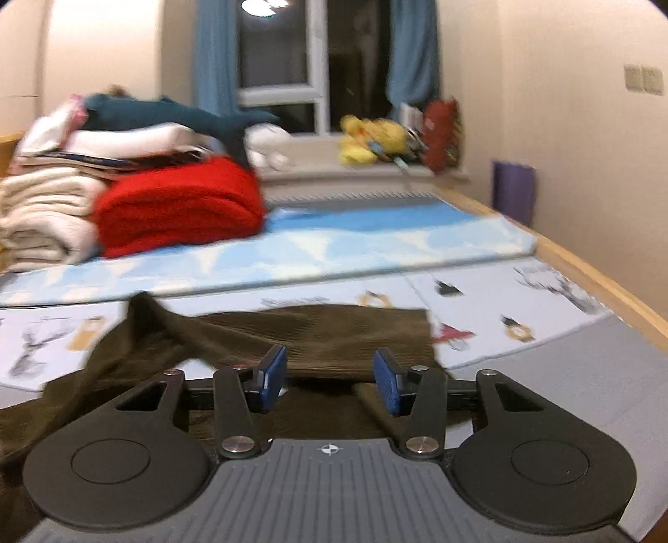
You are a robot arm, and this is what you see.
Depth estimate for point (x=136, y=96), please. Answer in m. 1.078 m.
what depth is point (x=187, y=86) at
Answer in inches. 57.5 in.
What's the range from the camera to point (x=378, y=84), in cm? 193.0 cm.
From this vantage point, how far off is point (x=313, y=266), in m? 0.767 m.
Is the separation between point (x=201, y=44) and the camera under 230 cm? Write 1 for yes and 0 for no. 1
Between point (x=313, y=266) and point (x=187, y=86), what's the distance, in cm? 154.4 cm.
